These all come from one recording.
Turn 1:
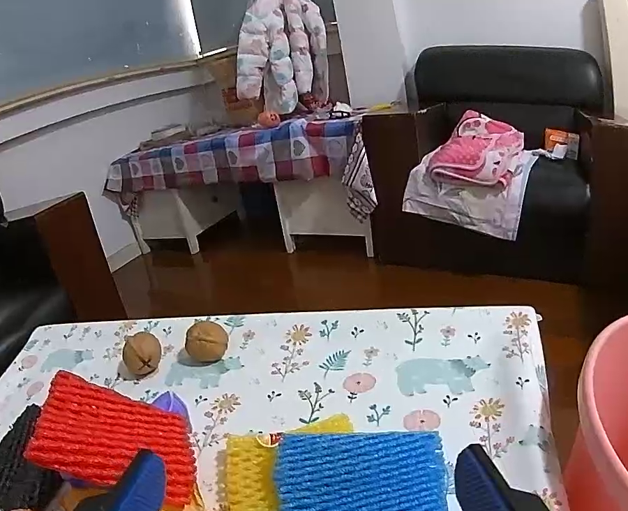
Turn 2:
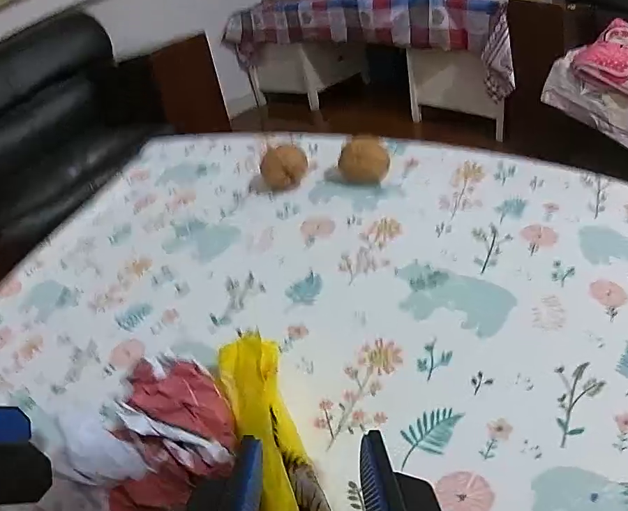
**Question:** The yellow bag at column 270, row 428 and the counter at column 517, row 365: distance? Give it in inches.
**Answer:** 4

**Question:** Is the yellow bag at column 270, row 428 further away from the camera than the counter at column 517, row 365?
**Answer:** no

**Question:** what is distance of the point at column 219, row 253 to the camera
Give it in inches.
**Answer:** 11

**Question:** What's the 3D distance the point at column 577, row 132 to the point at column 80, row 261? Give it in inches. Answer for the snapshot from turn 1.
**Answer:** 68

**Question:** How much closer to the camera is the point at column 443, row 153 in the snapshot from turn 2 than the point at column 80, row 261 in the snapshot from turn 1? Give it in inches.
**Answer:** 30

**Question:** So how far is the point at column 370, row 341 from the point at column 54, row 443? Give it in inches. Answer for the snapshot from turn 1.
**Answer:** 9

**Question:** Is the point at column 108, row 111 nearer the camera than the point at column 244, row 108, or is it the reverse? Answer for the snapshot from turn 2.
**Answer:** point at column 108, row 111

